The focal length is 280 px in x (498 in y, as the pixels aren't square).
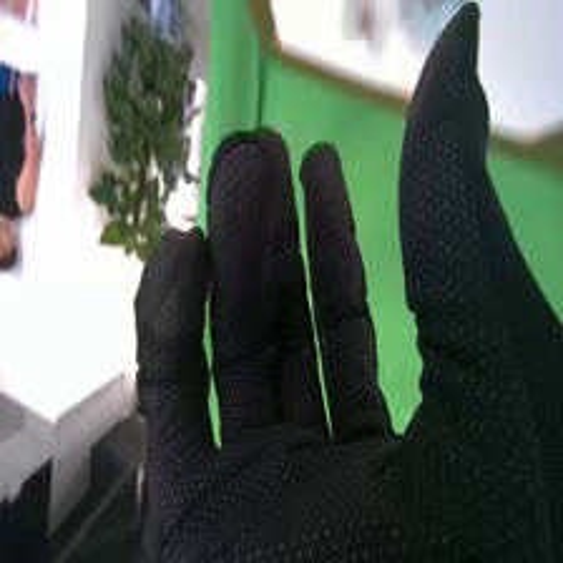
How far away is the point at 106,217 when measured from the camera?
287.2 centimetres

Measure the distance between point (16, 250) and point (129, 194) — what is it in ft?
3.249

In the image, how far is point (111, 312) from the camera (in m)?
3.203

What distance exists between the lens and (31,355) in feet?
8.868

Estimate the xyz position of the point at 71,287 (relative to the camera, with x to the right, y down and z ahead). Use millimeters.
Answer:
(-2046, 45, 2710)

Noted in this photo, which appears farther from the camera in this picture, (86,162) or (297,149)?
(86,162)

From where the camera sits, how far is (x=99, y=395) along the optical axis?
3233 millimetres

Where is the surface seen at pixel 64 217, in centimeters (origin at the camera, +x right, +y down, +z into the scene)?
(-199.1, -31.6, 254.6)

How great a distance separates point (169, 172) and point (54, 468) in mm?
2057

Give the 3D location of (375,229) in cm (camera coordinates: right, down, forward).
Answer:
(38.7, -11.8, 120.0)

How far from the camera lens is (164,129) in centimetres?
272.7

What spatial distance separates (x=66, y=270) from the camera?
263.2 centimetres

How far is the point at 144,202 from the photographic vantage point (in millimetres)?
2896

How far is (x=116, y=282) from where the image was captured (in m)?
3.183

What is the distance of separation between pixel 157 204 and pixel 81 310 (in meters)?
0.961

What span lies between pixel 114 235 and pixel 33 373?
1.063 meters

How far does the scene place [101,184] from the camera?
2701 millimetres

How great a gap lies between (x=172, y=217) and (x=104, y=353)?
1.182 m

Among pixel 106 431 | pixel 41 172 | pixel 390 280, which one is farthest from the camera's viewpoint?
pixel 106 431

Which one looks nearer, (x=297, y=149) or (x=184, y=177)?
(x=297, y=149)

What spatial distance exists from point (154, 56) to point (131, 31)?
0.272 m

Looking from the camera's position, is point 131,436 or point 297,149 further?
point 131,436

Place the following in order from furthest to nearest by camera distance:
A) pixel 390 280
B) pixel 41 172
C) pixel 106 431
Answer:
pixel 106 431 > pixel 41 172 > pixel 390 280
